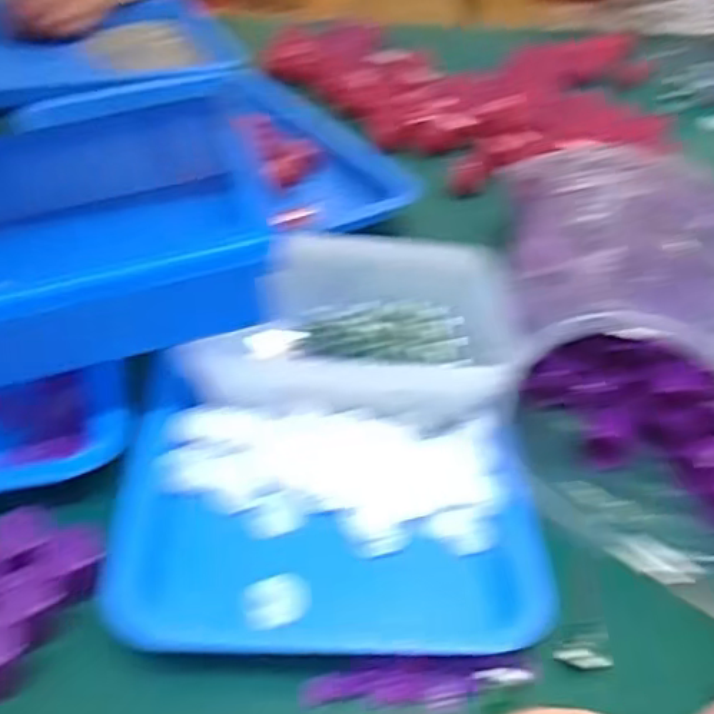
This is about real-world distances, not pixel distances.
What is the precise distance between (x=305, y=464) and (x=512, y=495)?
12.6 centimetres

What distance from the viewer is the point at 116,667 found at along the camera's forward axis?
1.260 feet

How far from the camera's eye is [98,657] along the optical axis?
1.255 ft

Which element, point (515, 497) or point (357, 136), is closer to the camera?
point (515, 497)

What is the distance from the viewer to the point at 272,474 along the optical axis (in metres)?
0.480

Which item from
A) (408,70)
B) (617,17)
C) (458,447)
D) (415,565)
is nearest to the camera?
(415,565)

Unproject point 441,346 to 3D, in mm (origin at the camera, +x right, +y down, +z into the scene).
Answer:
(57, -7, 538)

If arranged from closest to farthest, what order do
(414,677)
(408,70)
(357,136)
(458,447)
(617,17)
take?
(414,677) < (458,447) < (357,136) < (408,70) < (617,17)

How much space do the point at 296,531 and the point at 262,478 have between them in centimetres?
3.9

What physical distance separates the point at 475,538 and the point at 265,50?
0.801m

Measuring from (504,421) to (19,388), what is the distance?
0.306 m

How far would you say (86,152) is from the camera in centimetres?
61.4

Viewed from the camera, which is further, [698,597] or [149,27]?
[149,27]

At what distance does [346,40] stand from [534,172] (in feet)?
1.715

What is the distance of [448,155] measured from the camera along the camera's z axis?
0.836m

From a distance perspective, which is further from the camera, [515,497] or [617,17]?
[617,17]

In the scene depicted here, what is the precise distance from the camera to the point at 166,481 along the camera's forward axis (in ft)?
1.498

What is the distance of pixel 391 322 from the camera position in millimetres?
558

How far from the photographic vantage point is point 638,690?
41.6cm

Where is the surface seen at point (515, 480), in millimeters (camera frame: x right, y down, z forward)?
(95, 74, 476)

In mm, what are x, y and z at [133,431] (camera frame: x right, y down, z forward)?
(-135, 45, 479)

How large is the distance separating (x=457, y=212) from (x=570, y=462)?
339 millimetres

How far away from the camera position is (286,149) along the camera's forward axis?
2.610 ft
